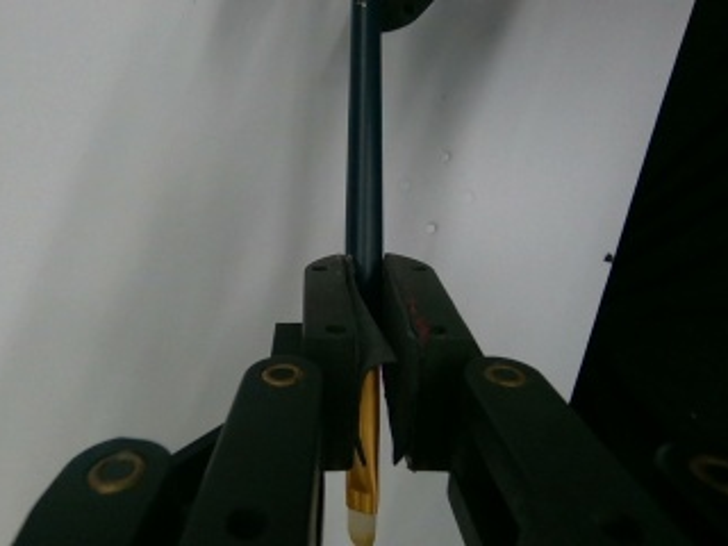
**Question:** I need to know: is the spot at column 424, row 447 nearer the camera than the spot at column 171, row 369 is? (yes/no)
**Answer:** yes

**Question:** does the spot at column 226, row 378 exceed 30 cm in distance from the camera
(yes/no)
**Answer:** no

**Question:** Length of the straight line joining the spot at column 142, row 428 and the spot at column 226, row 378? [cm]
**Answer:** About 3.0 cm.

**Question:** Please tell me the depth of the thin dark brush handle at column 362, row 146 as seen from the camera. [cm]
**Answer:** Approximately 8.9 cm.

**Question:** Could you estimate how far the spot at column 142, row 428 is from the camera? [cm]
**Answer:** It's roughly 14.3 cm from the lens.

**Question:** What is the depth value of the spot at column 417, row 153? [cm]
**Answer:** I'd estimate 15.4 cm.

